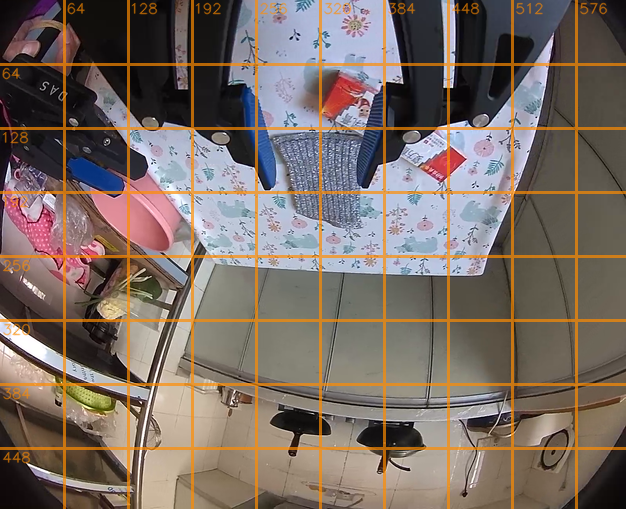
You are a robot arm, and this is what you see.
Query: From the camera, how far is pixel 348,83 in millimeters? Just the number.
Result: 156
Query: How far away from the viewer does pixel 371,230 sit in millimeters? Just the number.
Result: 333
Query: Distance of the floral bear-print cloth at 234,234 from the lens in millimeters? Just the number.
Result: 411
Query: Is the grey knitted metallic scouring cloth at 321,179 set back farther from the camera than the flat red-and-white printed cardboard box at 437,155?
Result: Yes.
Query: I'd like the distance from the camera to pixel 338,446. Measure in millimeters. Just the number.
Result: 1039
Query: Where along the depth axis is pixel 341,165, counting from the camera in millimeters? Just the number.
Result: 246
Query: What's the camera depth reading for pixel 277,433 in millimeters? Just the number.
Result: 1167
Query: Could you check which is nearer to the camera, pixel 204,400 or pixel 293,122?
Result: pixel 293,122
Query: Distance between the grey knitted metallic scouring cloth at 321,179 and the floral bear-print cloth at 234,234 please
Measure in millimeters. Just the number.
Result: 216
